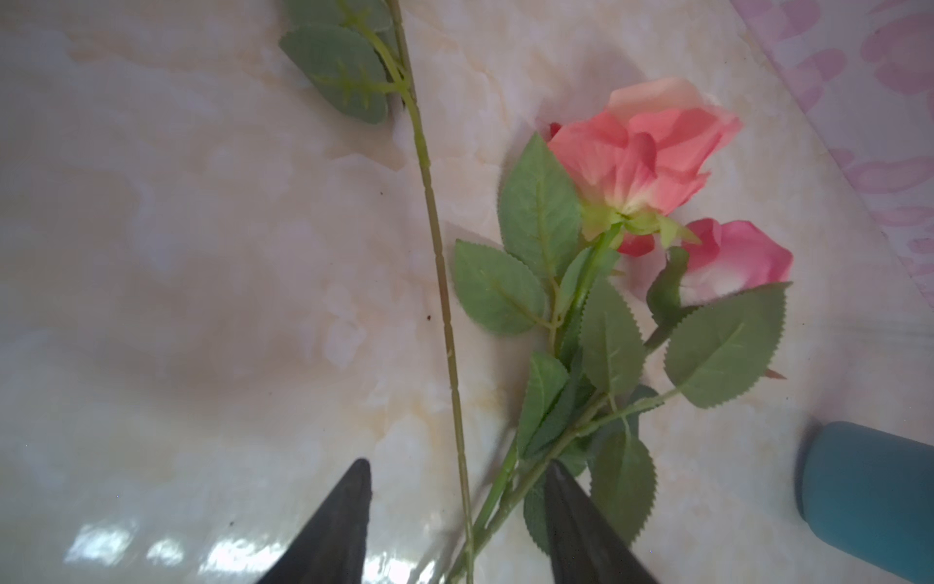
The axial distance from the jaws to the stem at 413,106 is 3 inches.
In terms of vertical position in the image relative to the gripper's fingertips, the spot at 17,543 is further down.
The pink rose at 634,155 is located 6 inches from the end effector's fingertips.
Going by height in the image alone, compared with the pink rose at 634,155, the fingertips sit lower.
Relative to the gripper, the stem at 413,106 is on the left.
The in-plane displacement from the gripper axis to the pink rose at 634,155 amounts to 3 inches to the right and 3 inches up.
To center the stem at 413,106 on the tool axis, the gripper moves 1 inch to the left and 4 inches up.
